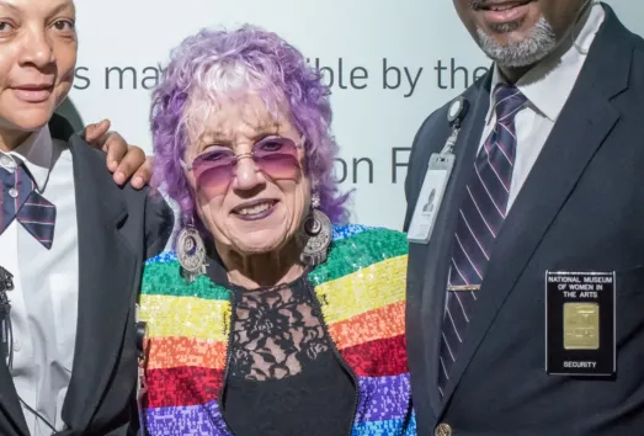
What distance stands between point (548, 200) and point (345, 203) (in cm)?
56

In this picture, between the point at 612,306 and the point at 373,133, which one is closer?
the point at 612,306

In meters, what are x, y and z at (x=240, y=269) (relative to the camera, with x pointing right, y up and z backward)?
(-0.18, -0.11, -2.53)

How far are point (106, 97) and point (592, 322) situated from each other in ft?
4.94

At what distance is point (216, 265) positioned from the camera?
8.25ft

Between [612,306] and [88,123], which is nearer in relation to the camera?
[612,306]

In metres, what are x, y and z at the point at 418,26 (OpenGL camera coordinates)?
(0.27, 0.55, -3.29)

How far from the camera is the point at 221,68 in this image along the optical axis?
8.23ft

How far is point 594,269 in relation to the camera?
2.32 meters

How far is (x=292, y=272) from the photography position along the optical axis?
2.52 metres

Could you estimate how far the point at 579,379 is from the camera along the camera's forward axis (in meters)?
2.33

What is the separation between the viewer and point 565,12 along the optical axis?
249cm

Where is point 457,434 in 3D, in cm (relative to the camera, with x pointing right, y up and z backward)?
(27, -44, -238)

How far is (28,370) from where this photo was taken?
2.42 metres

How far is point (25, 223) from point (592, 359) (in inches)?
48.1

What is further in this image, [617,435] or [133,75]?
[133,75]

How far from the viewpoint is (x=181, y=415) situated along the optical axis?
2.34 m

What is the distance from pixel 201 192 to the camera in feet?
8.03

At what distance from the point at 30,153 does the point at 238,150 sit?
0.50 meters

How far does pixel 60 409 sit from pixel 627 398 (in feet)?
3.79

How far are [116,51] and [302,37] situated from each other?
0.53 meters
